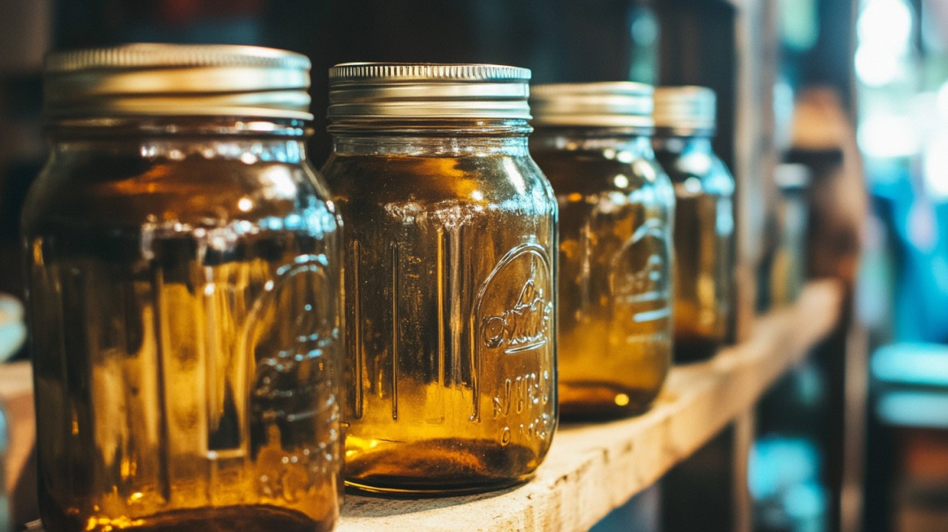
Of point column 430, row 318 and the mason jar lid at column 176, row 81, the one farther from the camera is point column 430, row 318.
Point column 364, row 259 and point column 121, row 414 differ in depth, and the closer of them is point column 121, row 414.
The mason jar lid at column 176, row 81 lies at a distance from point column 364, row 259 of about 10 centimeters.
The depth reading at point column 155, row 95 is 41 centimeters.
